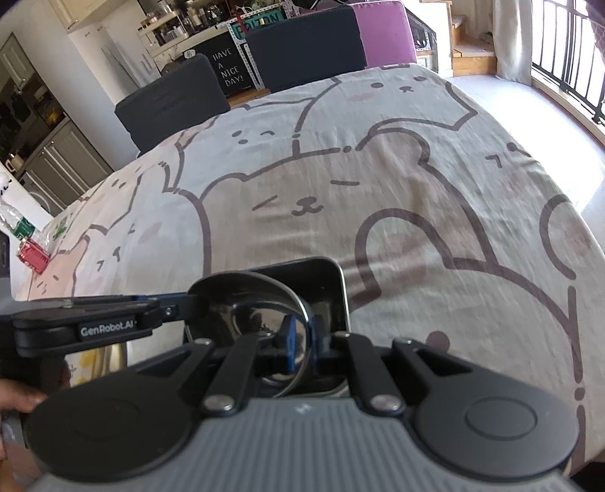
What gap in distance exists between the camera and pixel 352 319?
0.770ft

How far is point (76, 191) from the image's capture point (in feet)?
6.83

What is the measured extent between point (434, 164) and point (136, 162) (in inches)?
24.69

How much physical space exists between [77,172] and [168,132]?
1966 mm

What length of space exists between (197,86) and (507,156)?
920 millimetres

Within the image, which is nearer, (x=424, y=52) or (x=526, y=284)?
(x=526, y=284)

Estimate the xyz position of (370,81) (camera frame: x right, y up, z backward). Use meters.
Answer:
(0.129, 0.335, -0.451)

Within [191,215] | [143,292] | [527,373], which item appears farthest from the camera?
[191,215]

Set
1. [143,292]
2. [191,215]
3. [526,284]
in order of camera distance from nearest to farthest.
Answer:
1. [526,284]
2. [143,292]
3. [191,215]

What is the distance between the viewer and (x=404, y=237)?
0.860 ft

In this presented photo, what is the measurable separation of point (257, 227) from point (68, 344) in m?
0.25

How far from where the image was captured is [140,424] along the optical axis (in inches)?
1.72

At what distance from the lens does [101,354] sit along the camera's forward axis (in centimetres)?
21.2

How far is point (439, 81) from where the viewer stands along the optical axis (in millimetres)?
398

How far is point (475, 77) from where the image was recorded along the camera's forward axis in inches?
65.45

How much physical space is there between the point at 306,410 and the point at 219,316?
6.91 inches

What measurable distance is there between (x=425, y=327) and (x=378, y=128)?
0.941 feet

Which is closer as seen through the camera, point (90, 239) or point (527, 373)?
point (527, 373)

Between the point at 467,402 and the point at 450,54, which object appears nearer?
the point at 467,402

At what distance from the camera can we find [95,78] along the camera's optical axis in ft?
4.31

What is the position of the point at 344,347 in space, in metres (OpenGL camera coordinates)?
(0.014, -0.031, -0.093)

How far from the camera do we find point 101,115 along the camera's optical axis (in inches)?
62.24

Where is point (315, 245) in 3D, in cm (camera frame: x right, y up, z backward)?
(1.2, 1.2, -28.7)
